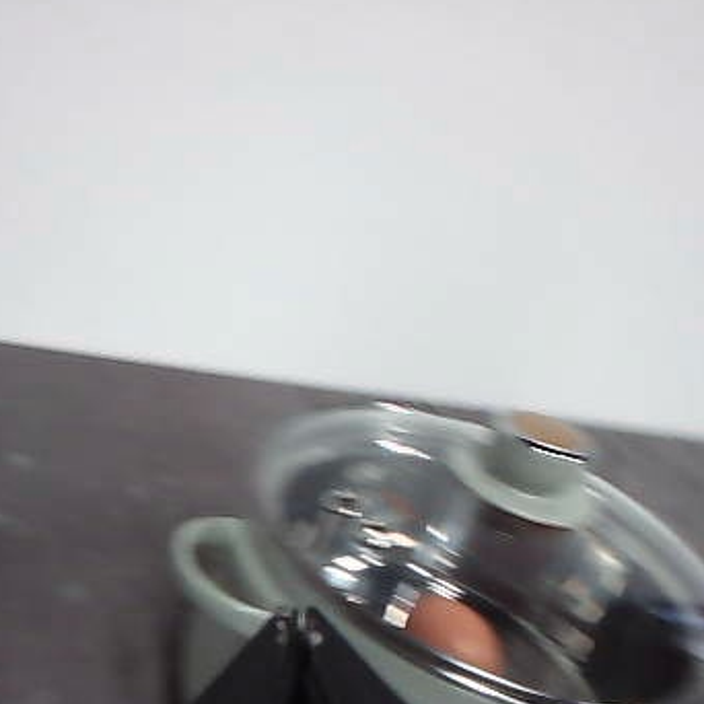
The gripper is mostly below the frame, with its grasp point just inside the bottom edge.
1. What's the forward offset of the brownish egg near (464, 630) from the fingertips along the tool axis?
0.292 m
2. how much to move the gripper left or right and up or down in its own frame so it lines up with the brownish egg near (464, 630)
0.081 m right, then 0.173 m down
